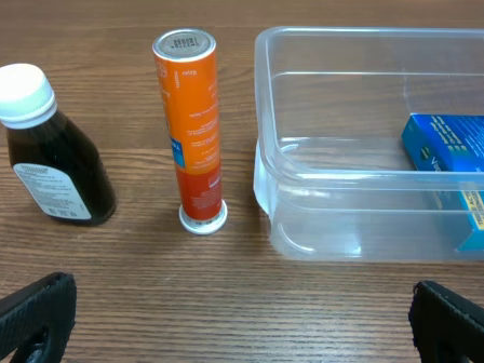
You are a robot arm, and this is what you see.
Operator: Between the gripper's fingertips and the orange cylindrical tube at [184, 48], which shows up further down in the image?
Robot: The gripper's fingertips.
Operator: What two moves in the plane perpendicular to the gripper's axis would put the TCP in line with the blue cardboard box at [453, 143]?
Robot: Right by 15.6 cm, down by 2.3 cm.
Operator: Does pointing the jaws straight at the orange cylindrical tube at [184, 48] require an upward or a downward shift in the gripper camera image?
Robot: Up.
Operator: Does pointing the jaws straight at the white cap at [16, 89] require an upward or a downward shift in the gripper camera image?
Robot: Up.
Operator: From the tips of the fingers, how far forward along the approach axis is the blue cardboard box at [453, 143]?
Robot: About 16.9 cm.
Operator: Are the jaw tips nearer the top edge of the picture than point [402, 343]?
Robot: Yes.
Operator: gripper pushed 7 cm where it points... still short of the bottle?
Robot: Yes.
